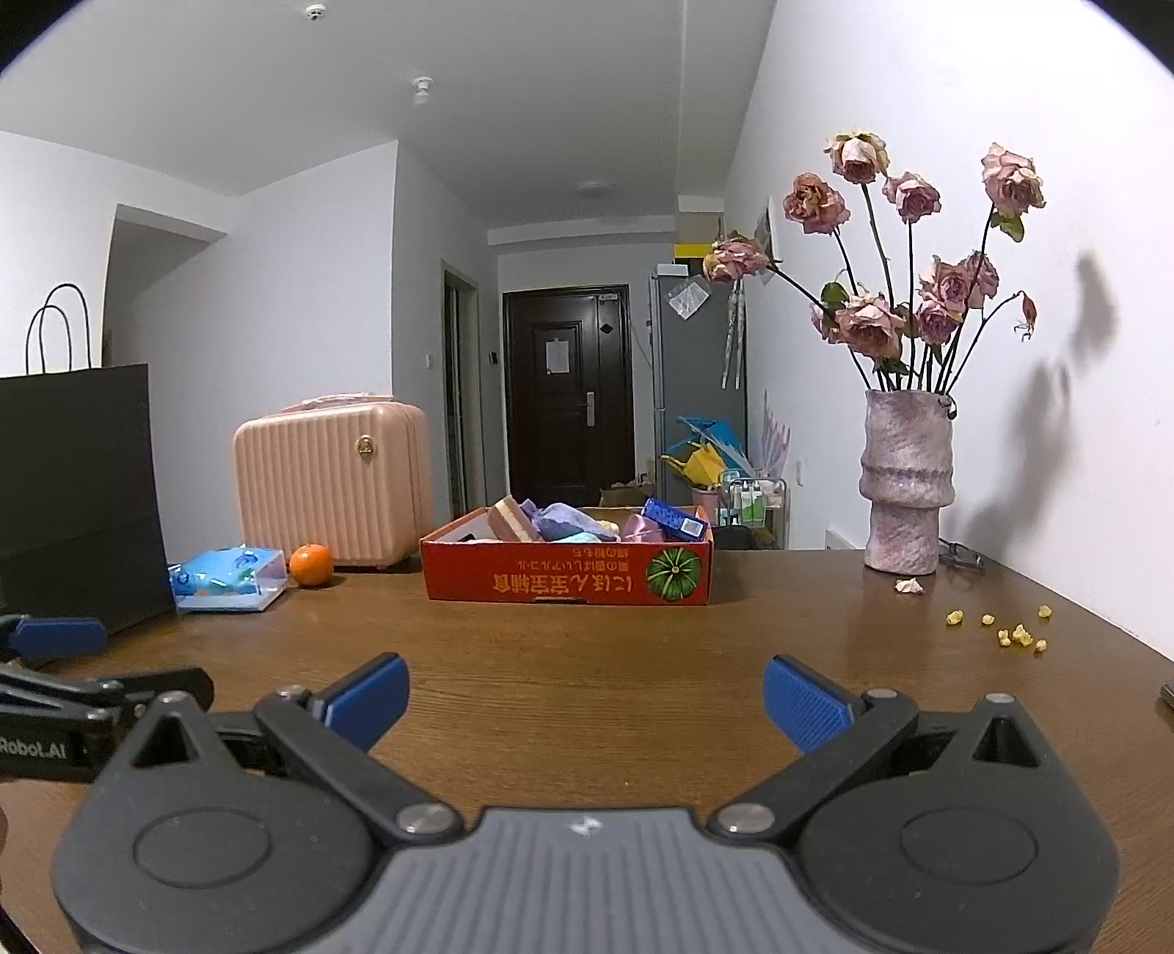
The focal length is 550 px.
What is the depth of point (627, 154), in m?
3.023
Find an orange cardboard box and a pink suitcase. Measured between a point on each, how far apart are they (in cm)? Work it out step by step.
Orange cardboard box: pixel (609, 574), depth ≈ 58.7 cm
Pink suitcase: pixel (336, 472), depth ≈ 71.3 cm
Gap in the image plane ≈ 40.0 cm
Depth gap = 71.3 − 58.7 = 12.6 cm
Straight-line distance = √(gap in the image plane² + depth gap²) = √(40.0² + 12.6²) = 41.9 cm
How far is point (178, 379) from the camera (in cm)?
294.7
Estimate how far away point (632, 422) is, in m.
4.998
